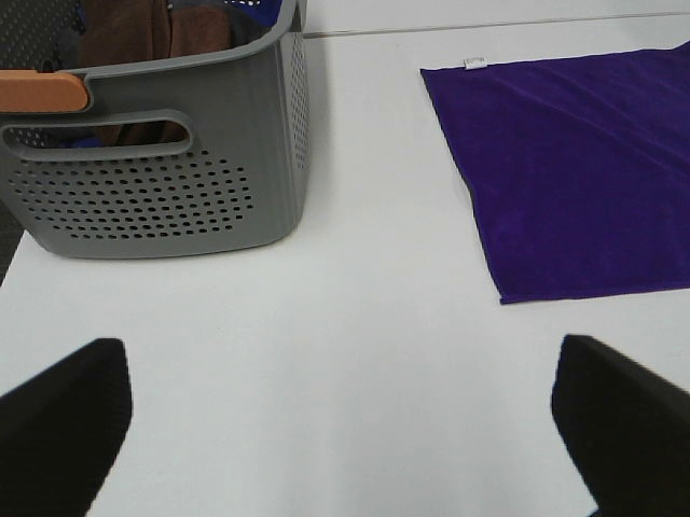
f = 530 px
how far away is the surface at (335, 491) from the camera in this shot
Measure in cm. 32.9 centimetres or so.
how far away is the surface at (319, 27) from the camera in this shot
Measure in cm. 69.8 centimetres or so.
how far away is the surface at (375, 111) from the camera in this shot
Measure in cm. 57.9 centimetres or so.
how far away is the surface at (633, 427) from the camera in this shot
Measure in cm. 9.4 centimetres or so.
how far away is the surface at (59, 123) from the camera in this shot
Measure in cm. 33.2 centimetres or so.
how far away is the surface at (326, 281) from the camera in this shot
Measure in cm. 43.3 centimetres or so.
